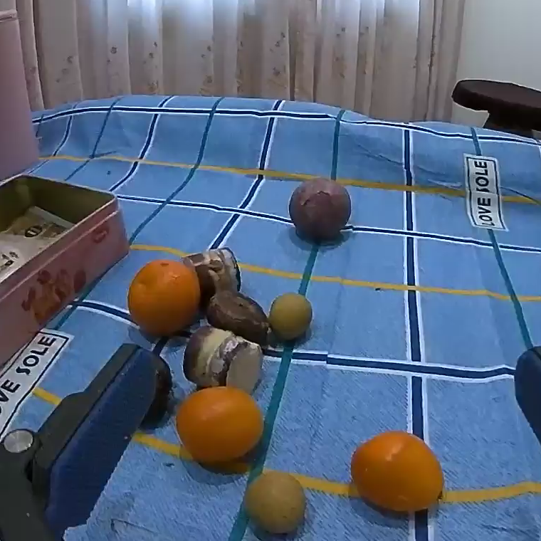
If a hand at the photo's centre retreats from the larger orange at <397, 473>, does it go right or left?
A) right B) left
B
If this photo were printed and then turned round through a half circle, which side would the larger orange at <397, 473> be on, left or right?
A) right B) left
B
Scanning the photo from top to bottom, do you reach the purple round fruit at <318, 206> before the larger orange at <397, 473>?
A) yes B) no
A
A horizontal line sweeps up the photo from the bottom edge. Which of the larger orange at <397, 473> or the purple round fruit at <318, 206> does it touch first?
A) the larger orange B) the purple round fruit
A
